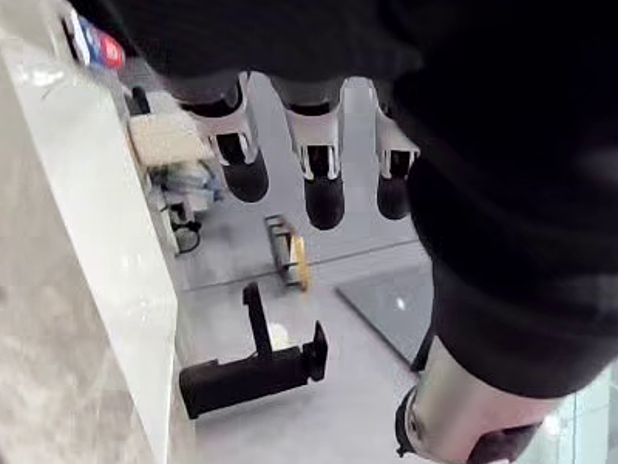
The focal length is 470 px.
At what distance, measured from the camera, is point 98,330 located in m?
0.376

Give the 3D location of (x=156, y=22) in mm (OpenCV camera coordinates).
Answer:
(-24, -34, 84)

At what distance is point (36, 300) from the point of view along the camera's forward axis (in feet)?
0.891

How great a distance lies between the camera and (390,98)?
0.075 meters

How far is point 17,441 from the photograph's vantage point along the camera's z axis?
0.657 feet

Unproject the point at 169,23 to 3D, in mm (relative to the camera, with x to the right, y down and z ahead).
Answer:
(-22, -33, 84)

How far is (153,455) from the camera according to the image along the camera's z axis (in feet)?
1.369

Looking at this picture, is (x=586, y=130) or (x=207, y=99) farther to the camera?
(x=207, y=99)

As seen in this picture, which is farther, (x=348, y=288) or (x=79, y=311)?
(x=348, y=288)

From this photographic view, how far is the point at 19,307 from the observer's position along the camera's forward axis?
0.249 m

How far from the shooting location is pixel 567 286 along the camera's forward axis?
0.064m

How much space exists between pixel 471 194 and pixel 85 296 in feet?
1.184

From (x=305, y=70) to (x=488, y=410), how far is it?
80 millimetres

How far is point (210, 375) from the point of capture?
66.3 cm

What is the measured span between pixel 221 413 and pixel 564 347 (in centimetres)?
65.3

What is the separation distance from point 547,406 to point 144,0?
0.362ft

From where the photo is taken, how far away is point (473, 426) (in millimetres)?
104

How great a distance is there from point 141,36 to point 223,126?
0.077m

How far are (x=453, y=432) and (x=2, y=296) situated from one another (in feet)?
0.702

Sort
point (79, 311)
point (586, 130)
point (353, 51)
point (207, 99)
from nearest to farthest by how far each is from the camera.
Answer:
point (586, 130), point (353, 51), point (207, 99), point (79, 311)

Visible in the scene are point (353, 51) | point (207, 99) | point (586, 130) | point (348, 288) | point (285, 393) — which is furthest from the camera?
point (348, 288)

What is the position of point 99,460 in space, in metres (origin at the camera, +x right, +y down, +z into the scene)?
(-0.121, 0.134, 0.285)

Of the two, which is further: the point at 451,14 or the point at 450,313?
the point at 450,313
